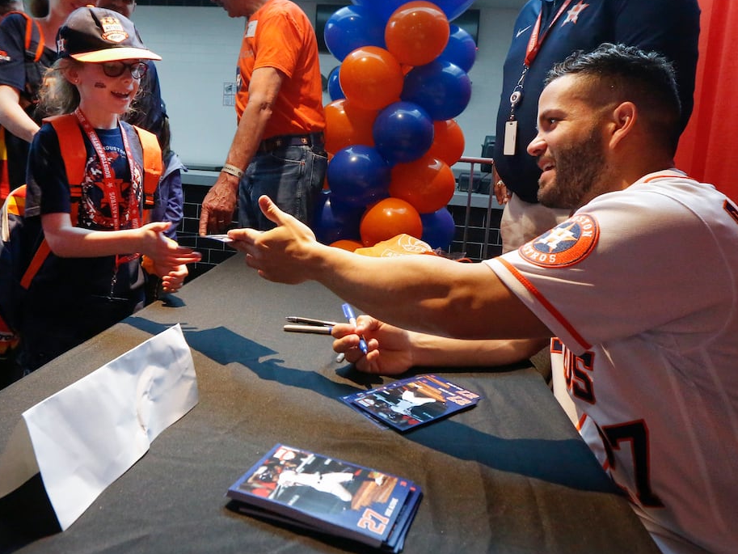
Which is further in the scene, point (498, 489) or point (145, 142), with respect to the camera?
point (145, 142)

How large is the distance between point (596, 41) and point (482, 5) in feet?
21.0

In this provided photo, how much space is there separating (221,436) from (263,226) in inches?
65.7

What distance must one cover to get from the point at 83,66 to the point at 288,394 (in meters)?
0.99

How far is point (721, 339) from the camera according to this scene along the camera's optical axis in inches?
30.6

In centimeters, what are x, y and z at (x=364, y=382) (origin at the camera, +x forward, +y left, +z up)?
(107, 1, -20)

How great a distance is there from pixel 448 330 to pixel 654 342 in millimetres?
305

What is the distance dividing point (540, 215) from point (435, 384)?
1.06m

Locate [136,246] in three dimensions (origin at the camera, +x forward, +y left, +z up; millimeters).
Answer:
(1306, 543, 73)

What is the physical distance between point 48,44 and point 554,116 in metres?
2.00

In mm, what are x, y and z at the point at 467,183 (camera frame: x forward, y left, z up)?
(7046, -1285, 1209)

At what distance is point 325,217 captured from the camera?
9.39ft

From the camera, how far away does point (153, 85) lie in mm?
2236

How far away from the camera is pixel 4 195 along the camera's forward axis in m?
2.41

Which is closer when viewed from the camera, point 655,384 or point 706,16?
point 655,384

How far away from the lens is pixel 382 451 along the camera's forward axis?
2.67 ft

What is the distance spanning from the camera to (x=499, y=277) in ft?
2.72

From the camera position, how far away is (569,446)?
2.84ft

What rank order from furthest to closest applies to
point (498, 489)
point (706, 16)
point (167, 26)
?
point (167, 26), point (706, 16), point (498, 489)

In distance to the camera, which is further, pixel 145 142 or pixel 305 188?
pixel 305 188

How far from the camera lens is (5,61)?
1.95 metres

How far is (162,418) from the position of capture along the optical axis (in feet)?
2.77

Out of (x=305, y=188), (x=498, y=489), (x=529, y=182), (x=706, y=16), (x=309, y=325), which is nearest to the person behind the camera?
(x=498, y=489)
